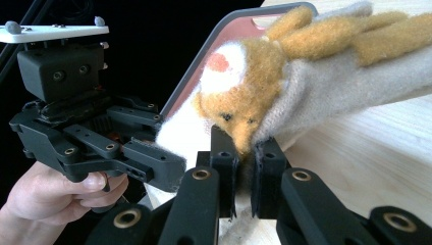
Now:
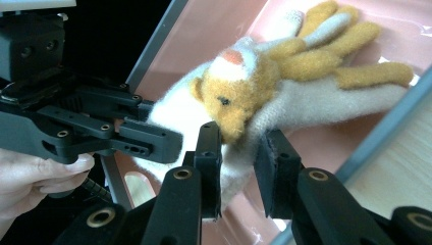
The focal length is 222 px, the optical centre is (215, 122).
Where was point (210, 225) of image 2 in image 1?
hidden
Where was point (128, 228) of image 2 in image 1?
on the gripper
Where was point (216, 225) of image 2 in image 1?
hidden
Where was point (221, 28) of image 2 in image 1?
hidden
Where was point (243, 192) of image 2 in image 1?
hidden
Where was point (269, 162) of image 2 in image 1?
on the gripper
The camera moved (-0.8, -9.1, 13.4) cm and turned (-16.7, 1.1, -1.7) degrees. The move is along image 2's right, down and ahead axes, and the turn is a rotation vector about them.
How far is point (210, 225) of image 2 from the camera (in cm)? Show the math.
Match in image 1: hidden, so can't triangulate
Depth by eye ≈ 21.7 cm
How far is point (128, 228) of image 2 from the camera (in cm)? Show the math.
Match in image 1: it moves with the camera, so can't triangulate
Depth by eye ≈ 5.7 cm
